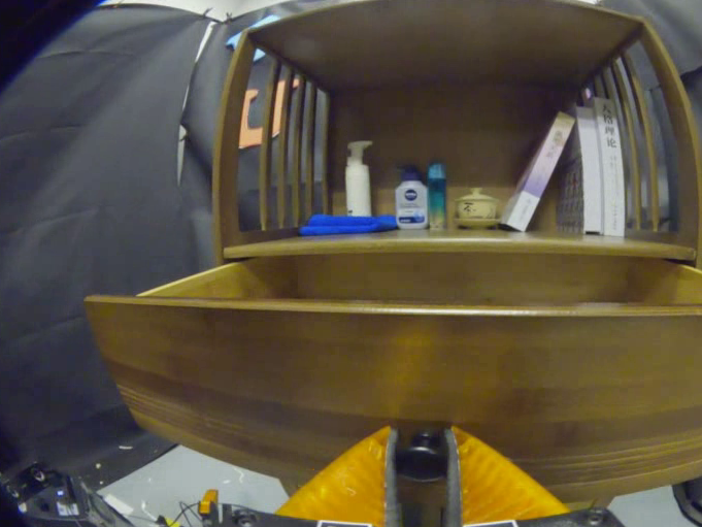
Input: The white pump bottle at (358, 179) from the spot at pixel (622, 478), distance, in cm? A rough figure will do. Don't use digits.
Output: sixty-three centimetres
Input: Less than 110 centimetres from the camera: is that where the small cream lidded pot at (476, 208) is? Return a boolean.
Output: true
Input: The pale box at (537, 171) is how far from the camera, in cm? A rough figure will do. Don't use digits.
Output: forty-four centimetres
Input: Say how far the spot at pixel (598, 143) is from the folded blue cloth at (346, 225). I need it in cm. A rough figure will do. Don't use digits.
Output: forty-five centimetres
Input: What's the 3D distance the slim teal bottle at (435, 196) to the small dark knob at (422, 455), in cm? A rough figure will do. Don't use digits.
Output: fifty-seven centimetres
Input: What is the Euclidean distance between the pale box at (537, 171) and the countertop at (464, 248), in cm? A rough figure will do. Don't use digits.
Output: twenty-six centimetres
